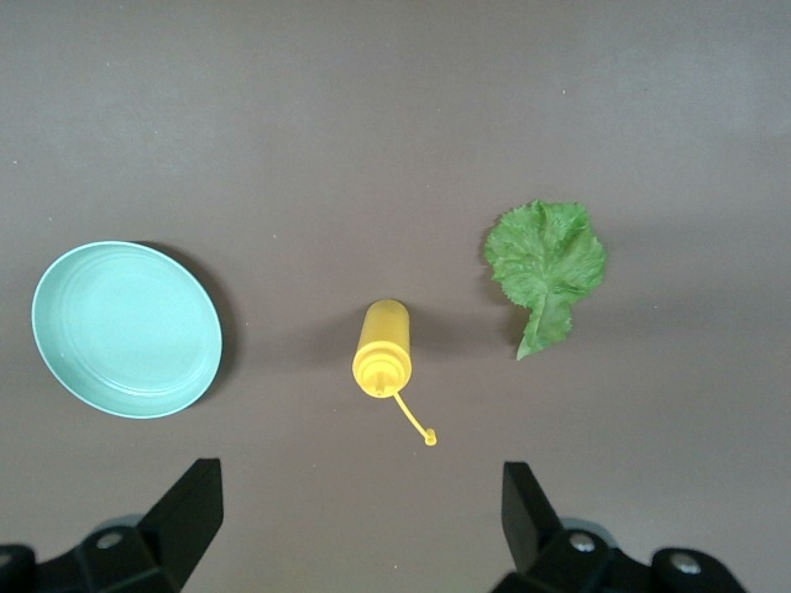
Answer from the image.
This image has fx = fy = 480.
- What is the position of the leaf expressed in the camera frame? Axes: x right, y down, z forward. Answer in mm.
= (149, -45, 484)
